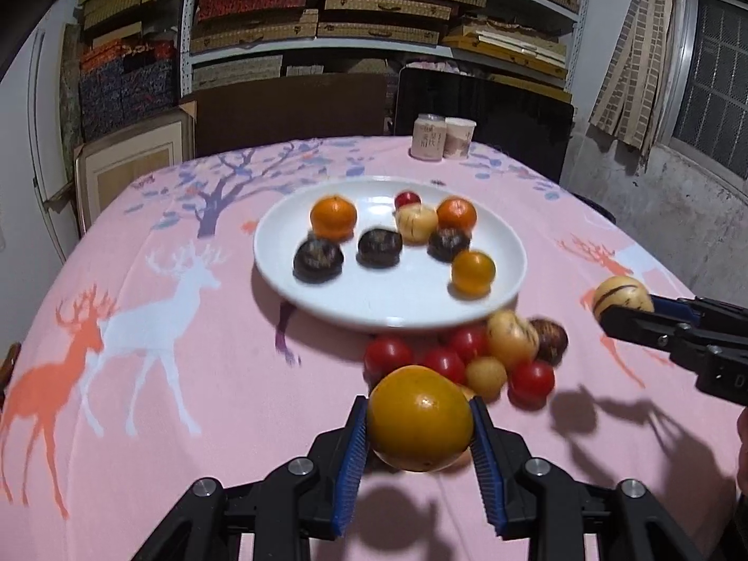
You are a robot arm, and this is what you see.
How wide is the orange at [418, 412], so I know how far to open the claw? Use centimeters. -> 3.5 centimeters wide.
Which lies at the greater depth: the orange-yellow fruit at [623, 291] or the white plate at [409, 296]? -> The white plate is deeper.
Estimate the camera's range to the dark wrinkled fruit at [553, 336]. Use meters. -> The depth is 0.240 meters.
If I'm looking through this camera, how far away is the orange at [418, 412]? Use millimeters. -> 97 millimeters, roughly.
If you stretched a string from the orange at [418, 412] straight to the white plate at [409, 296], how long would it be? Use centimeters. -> My estimate is 18.1 centimeters.
